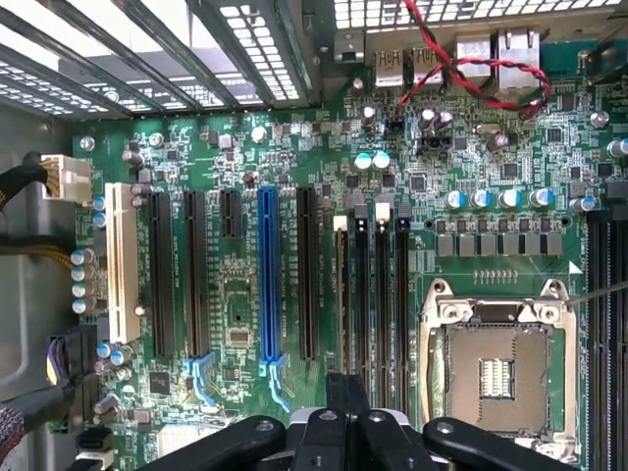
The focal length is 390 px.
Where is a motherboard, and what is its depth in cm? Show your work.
Pixel: (278, 249)
Opposite edges: (85, 257), (587, 256)
Size in pixels = sqrt((587 - 85)^2 + (257 - 256)^2) = 502 px
Actual size: about 26.9 cm
Depth = focal length * actual size / size in pixels = 390 * 26.9 / 502 = 20.9 cm
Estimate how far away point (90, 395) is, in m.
0.216
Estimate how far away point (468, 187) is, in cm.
19.7
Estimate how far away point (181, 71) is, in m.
0.161
